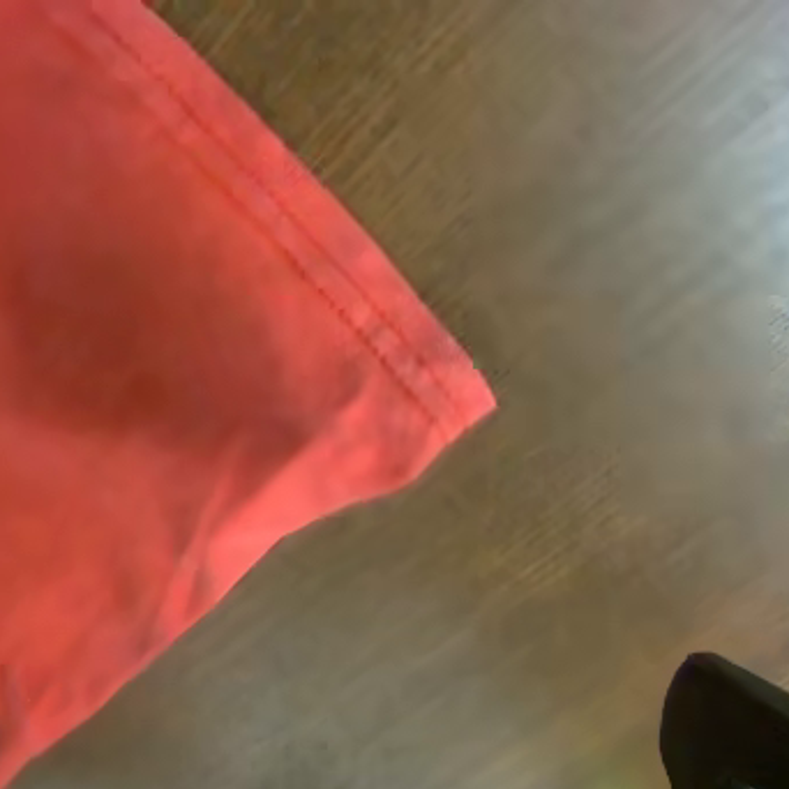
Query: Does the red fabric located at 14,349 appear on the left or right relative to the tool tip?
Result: left
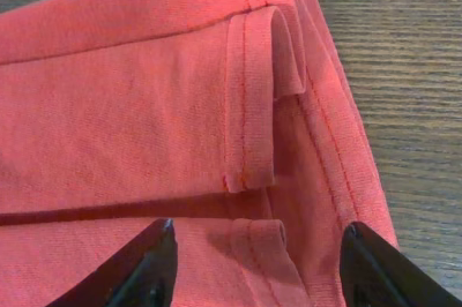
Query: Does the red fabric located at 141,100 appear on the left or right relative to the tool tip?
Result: left
